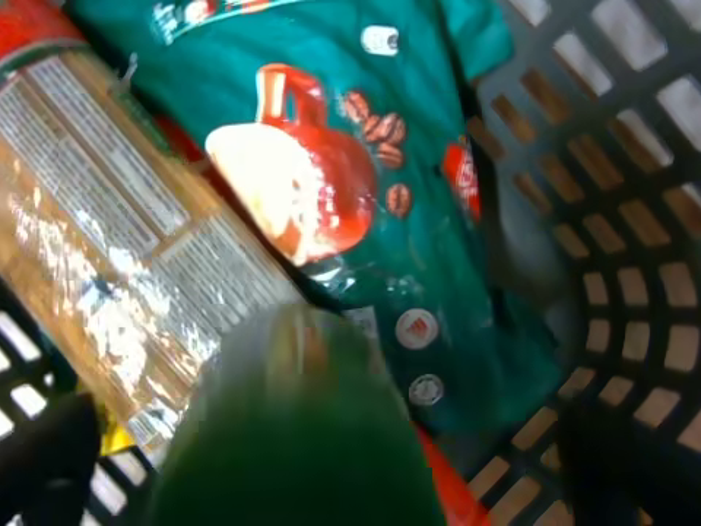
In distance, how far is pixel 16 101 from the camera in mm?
159

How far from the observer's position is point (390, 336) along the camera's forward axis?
0.569 ft

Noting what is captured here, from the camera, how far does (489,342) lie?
0.590ft

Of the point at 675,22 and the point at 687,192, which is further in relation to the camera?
the point at 687,192

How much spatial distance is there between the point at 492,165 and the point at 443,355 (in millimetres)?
118

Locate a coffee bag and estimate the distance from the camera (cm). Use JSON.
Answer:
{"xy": [308, 161], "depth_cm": 16.4}

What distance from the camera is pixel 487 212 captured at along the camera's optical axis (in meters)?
0.26

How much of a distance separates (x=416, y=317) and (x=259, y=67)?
10.6cm

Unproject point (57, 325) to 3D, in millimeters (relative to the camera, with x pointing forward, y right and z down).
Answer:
(168, -106, 23)

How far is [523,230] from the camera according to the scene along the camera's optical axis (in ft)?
0.87

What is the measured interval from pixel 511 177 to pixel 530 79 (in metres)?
0.06

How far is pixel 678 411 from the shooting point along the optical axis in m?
0.19

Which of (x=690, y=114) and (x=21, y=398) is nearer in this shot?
(x=690, y=114)

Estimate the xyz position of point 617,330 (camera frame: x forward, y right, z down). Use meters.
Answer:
(0.231, 0.128, 0.033)

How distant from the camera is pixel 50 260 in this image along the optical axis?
0.535 feet

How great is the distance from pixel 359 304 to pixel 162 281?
0.07m

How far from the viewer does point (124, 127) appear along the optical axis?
165mm
